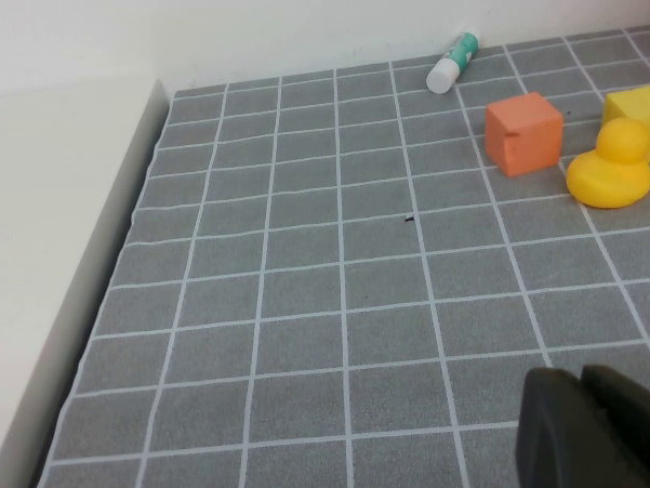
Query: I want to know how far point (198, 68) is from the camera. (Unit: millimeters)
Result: 651mm
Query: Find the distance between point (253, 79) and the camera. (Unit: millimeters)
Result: 654mm
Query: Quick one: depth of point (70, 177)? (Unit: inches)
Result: 21.1in
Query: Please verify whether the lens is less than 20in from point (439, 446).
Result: Yes
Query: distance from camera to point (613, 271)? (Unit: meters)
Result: 0.375m
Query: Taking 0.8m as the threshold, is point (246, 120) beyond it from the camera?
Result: No
